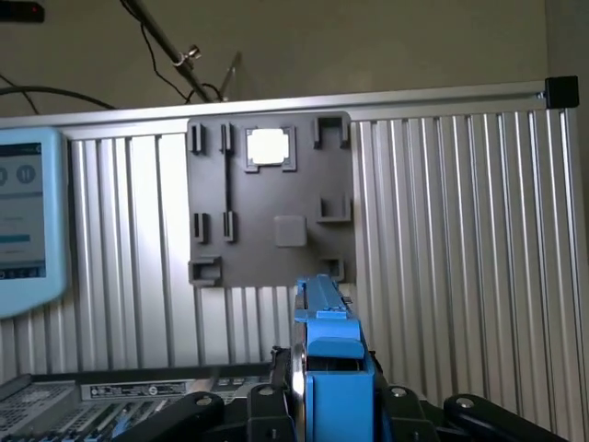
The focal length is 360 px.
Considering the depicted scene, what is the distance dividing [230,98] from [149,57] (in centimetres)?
34.7

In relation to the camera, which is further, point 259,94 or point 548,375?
point 259,94

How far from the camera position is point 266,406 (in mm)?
99

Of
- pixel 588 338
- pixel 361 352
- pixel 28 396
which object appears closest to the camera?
pixel 361 352

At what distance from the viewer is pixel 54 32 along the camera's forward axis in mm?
1365

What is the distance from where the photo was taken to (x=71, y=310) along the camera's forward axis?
463 mm

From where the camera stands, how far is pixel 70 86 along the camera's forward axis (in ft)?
4.426

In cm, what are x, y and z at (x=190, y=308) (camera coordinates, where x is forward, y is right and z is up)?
(46.2, -13.1, -10.7)

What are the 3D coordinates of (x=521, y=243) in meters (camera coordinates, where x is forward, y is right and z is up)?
(0.458, 0.291, -0.023)

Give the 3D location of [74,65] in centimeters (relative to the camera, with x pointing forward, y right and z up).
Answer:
(135.4, -83.1, 60.3)

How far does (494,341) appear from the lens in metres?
0.455

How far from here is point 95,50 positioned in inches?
53.31

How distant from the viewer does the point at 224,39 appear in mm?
1334

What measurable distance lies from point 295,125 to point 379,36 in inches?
42.91

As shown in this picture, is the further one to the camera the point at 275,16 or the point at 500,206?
the point at 275,16

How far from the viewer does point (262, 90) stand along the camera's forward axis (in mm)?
1320

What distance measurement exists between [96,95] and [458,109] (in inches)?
52.75

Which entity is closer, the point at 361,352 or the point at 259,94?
the point at 361,352

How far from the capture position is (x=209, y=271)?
443 mm

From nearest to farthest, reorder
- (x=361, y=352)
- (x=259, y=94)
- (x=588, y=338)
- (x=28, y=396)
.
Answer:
(x=361, y=352), (x=28, y=396), (x=588, y=338), (x=259, y=94)

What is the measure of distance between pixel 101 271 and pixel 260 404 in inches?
17.14

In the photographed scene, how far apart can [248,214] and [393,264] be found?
0.194m

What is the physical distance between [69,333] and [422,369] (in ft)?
1.495
